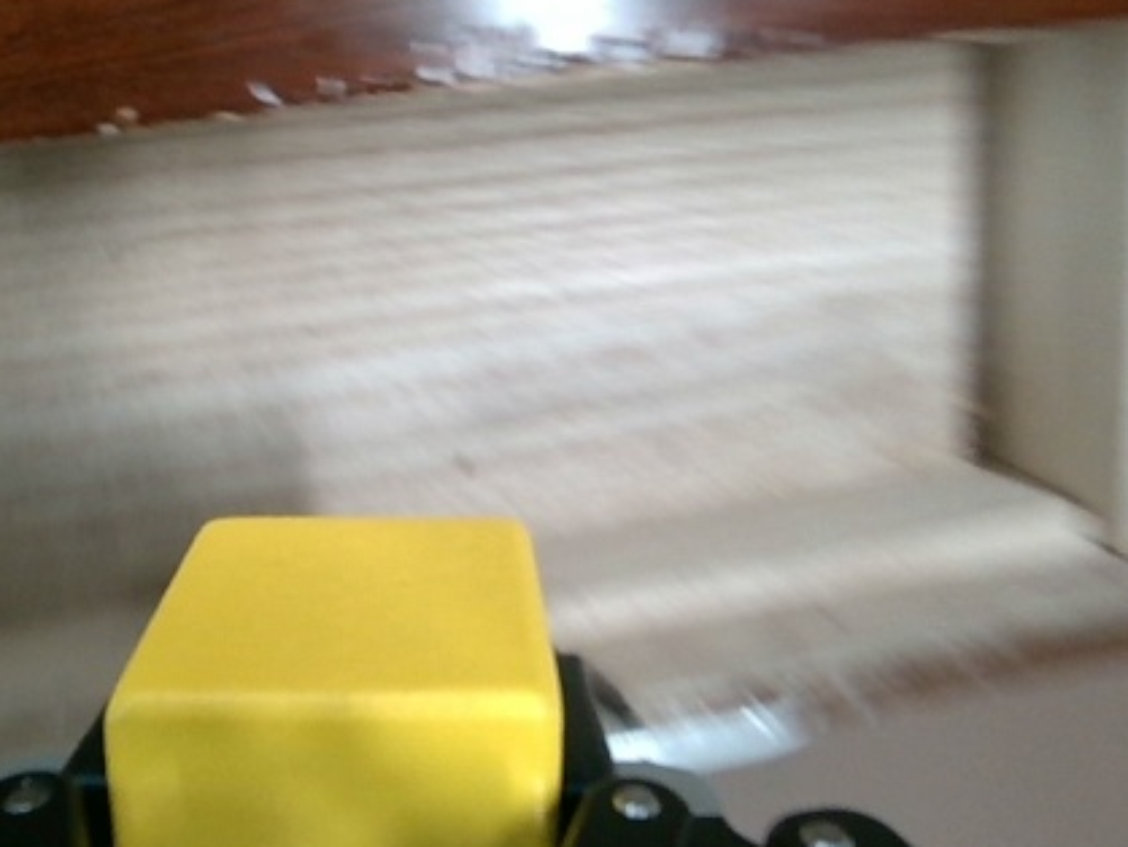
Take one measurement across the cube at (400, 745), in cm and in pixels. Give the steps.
Actual size: about 5.1 cm
Edges: (106, 745), (562, 745)
Size in the image = 562 - 106 = 456 px
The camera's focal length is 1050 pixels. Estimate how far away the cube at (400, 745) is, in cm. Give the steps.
Distance from the camera = focal length * actual size / size in the image = 1050 * 5.1 / 456 = 11.7 cm
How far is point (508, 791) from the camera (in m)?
0.117
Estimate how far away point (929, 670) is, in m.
0.217
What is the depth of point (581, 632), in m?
0.233
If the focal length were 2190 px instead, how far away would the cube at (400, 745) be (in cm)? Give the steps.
Distance from the camera = focal length * actual size / size in the image = 2190 * 5.1 / 456 = 24.5 cm
